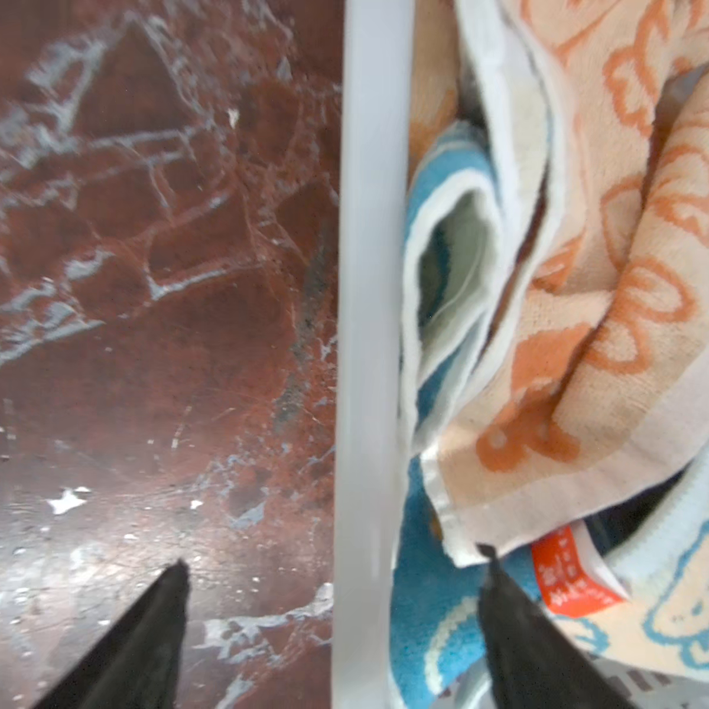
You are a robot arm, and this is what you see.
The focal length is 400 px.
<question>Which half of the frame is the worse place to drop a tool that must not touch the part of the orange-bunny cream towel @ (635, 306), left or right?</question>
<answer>Right.</answer>
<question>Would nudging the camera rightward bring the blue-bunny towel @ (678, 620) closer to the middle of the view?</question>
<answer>Yes.</answer>
